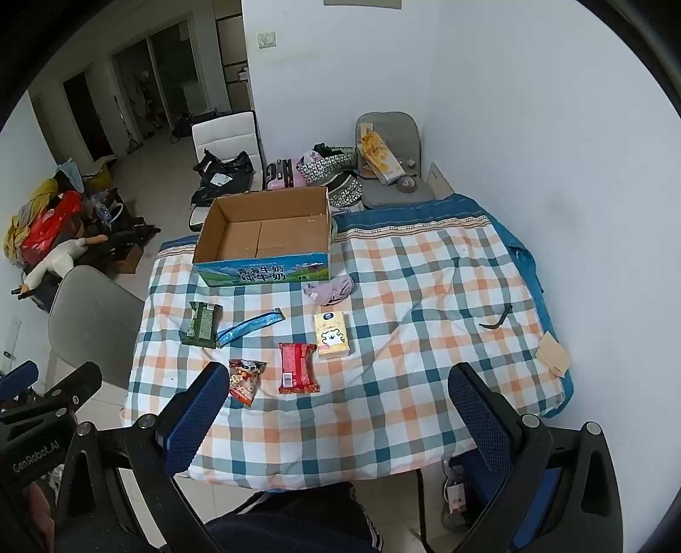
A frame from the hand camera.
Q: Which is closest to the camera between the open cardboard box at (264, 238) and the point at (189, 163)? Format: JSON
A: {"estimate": "open cardboard box at (264, 238)"}
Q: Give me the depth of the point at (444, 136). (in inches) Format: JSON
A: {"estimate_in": 43.7}
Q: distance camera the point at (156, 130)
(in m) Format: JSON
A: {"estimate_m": 3.411}
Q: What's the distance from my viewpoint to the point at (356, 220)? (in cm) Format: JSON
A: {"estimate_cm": 77.9}
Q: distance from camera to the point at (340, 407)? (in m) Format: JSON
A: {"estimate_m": 0.487}
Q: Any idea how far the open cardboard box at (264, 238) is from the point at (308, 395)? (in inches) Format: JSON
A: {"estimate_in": 18.1}
